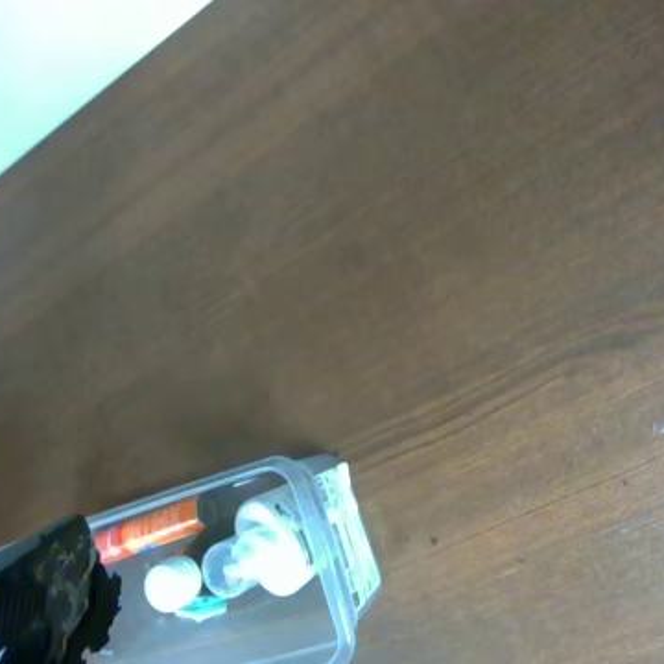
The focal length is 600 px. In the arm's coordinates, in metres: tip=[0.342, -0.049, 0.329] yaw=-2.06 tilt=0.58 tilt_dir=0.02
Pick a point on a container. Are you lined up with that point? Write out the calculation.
Container: at (296, 628)
Where the gripper would land: (531, 411)
Gap right in the picture ≈ -0.181 m
Gap up in the picture ≈ -0.173 m
Picture right, in the arm's axes = (cos(yaw), sin(yaw)) = (cos(-2.06), sin(-2.06)) = (-0.470, -0.883)
Picture up, in the arm's axes = (-sin(yaw), cos(yaw)) = (0.883, -0.470)
Move = gap right × picture right + gap up × picture up = -0.181 × (-0.470, -0.883) + (-0.173) × (0.883, -0.470) = (-0.068, 0.241) m
Goal = tip + move = (0.342, -0.049) + (-0.068, 0.241) = (0.274, 0.192) m
Length of the move = √((-0.068)² + 0.241²) = 0.250 m
Lined up (within 0.02 m)? 0.250 ≥ 0.02, so no
